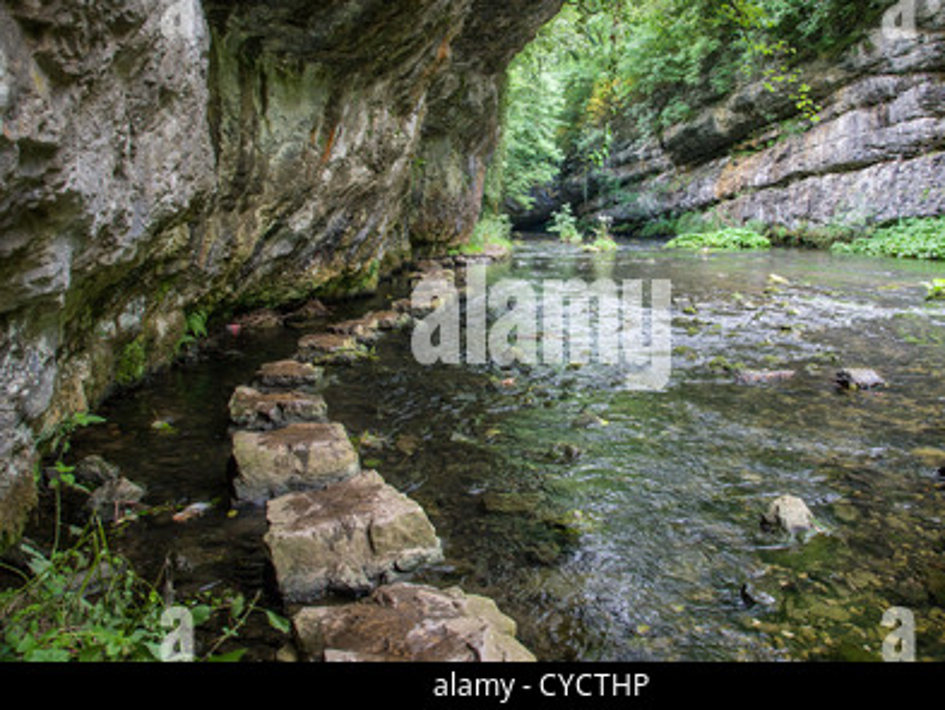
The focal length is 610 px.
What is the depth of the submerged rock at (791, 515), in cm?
288.9
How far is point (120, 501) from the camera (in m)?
3.014
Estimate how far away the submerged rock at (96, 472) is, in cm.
323.6
